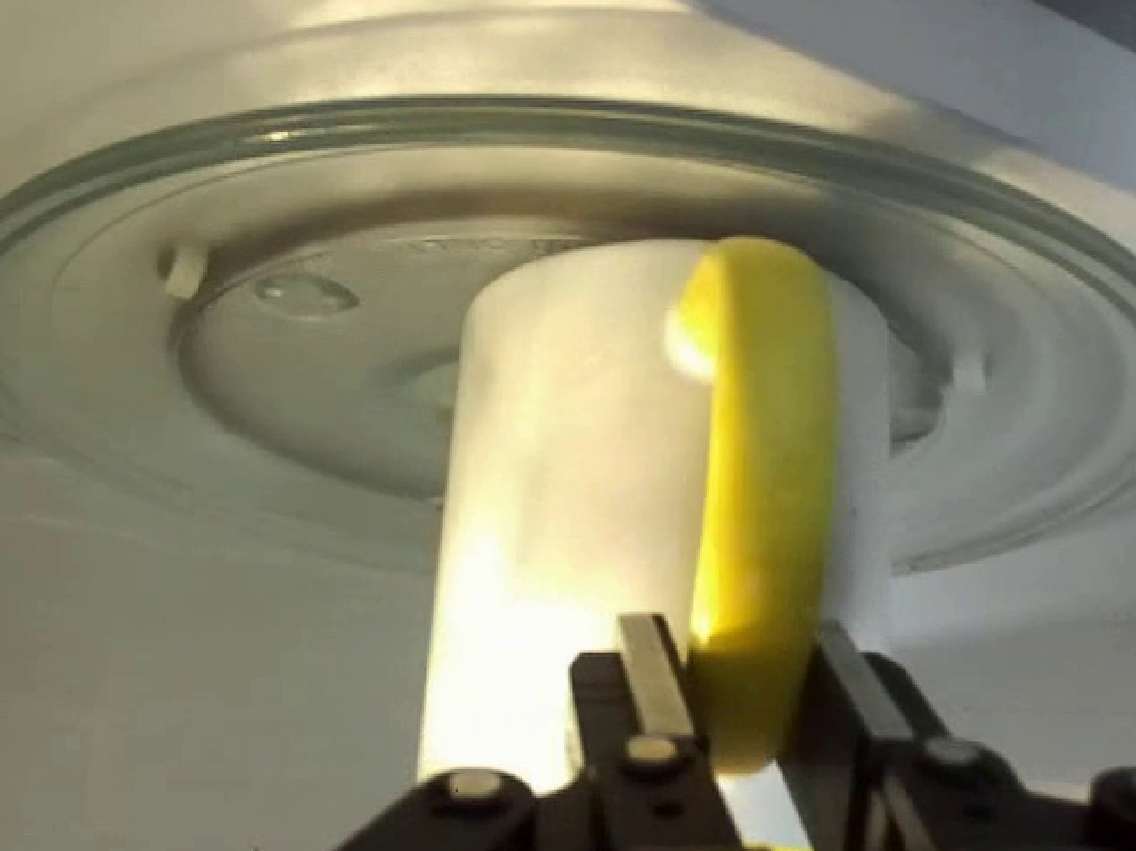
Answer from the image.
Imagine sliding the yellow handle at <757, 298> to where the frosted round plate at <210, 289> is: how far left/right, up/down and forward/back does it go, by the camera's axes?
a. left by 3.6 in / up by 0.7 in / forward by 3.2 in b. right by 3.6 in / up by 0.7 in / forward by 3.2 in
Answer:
a. left by 3.6 in / up by 0.7 in / forward by 3.2 in
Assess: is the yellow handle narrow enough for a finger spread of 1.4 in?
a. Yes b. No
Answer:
a. Yes
